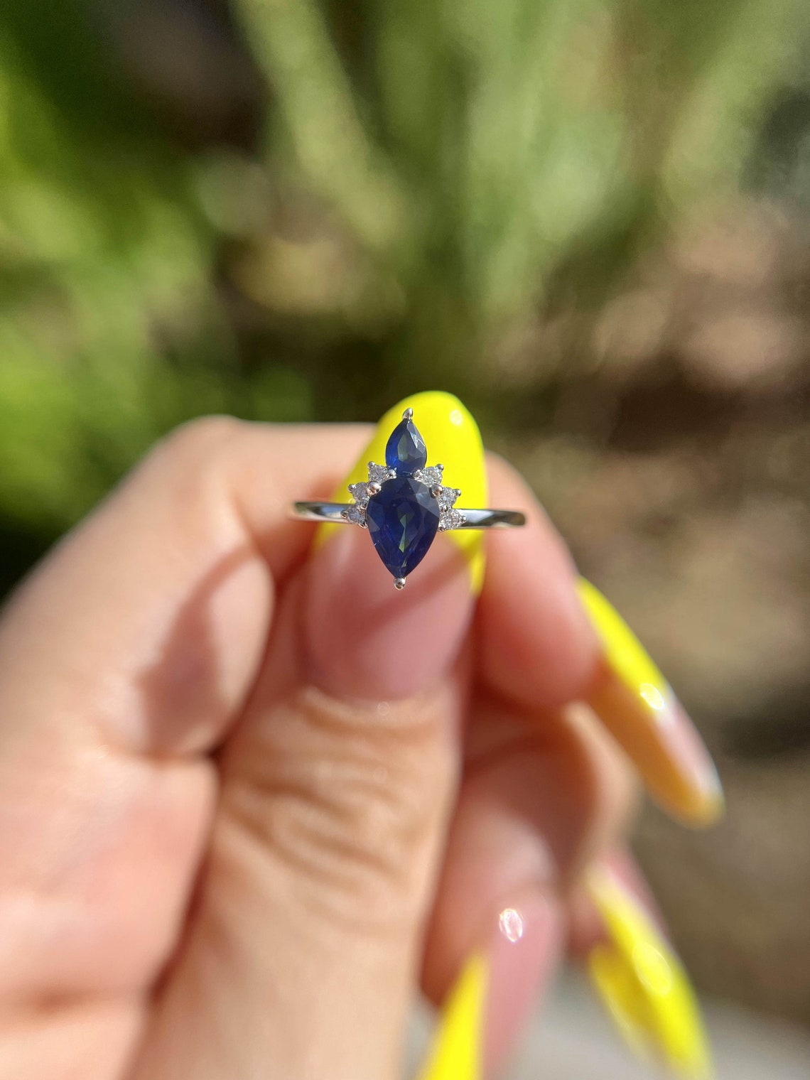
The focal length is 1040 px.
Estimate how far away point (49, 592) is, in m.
0.092
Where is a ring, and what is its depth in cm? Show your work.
Location: (405, 504)
Endpoints: (293, 504), (524, 514)
Size in the image = √((524 - 293)² + (514 - 504)²) = 231 px
Physical size ≈ 1.8 cm
Depth = focal length × physical size / size in the image = 1040 × 1.8 / 231 = 8.1 cm
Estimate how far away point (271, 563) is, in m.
0.099
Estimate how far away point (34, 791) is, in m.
0.084
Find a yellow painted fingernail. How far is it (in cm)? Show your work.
Location: (650, 718)
Endpoints: (579, 582), (704, 824)
Size in the image = √((704 - 579)² + (824 - 582)²) = 272 px
Physical size ≈ 2.7 cm
Depth = focal length × physical size / size in the image = 1040 × 2.7 / 272 = 10.3 cm
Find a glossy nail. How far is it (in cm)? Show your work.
Location: (365, 592)
Endpoints: (359, 695), (454, 398)
Size in the image = √((454 - 359)² + (695 - 398)²) = 312 px
Physical size ≈ 2.6 cm
Depth = focal length × physical size / size in the image = 1040 × 2.6 / 312 = 8.7 cm
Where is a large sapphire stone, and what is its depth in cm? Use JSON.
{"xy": [402, 523], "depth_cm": 7.9}
